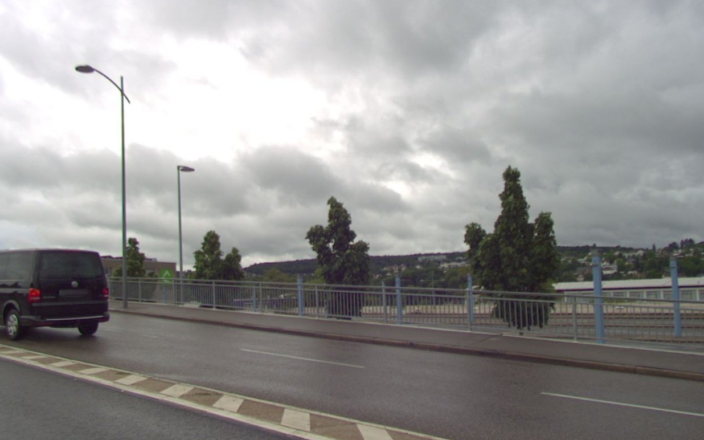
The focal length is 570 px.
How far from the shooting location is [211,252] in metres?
21.9

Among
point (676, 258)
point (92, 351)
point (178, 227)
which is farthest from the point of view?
point (676, 258)

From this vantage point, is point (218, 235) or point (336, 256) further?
point (218, 235)

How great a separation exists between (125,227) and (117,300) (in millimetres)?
10034

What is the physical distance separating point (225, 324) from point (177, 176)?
10.5 m

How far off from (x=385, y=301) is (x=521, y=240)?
3833mm

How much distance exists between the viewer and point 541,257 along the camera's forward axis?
46.4 ft

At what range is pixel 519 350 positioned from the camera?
11.3 m

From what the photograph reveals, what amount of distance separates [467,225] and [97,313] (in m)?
9.36

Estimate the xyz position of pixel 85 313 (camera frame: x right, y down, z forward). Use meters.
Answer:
(-5.31, 1.80, 10.94)

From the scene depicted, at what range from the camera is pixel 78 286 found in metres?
10.9

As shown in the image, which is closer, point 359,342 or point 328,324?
point 359,342

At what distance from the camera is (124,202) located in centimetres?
2096

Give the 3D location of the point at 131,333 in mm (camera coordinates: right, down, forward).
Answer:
(-5617, 2793, 14006)

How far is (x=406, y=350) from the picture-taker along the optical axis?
11881 millimetres

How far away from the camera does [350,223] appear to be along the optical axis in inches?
706

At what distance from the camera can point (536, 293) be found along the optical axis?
13.1 m

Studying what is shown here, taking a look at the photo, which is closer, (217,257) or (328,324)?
(328,324)

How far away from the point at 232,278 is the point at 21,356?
508 inches

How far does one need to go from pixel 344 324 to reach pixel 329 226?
3.58m

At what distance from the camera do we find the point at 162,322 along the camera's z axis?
1686 cm

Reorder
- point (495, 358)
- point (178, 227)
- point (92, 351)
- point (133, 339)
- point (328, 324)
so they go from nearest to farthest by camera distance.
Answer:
point (92, 351), point (495, 358), point (133, 339), point (328, 324), point (178, 227)

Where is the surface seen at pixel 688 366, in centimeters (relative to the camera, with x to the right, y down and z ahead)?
(556, 237, 964)
